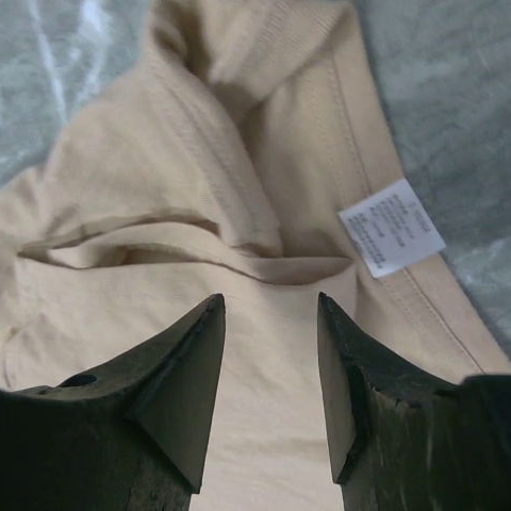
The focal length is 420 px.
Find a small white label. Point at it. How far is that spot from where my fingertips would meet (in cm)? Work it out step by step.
Where the fingertips would meet: at (269, 305), depth ≈ 14.9 cm
Small white label: at (390, 228), depth ≈ 16.3 cm
Forward = object depth − fingertip depth = 16.3 − 14.9 = 1.4 cm
Right of the fingertips ≈ 4.7 cm
Down from the fingertips ≈ -2.8 cm
Total distance = √(forward² + right² + down²) = √(1.4² + 4.7² + (-2.8)²) = 5.6 cm
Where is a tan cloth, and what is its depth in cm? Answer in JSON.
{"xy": [201, 181], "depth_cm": 15.1}
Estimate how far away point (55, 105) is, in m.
0.18
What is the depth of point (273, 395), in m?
0.19
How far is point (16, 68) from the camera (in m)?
0.18
